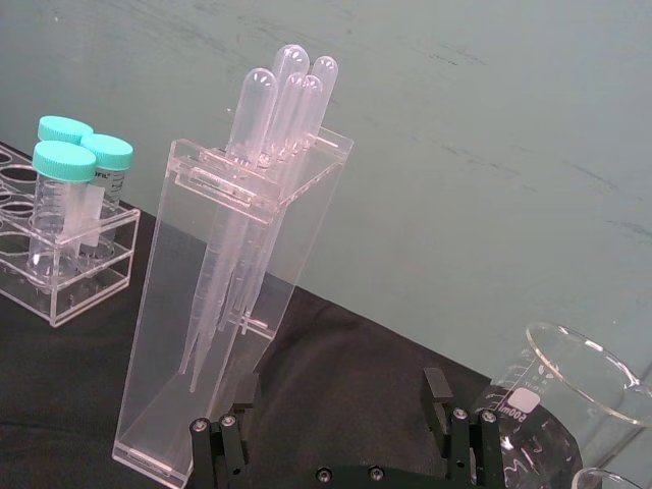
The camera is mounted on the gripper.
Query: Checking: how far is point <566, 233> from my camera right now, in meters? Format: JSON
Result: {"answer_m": 0.687}
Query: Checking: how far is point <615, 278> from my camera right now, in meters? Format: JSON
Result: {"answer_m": 0.692}
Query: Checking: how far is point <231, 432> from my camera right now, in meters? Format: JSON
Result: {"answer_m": 0.126}
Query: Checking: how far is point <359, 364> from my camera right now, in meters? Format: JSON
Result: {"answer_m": 0.370}
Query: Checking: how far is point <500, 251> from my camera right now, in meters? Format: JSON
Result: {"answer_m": 0.733}
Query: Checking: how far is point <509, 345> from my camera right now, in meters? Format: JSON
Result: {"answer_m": 0.802}
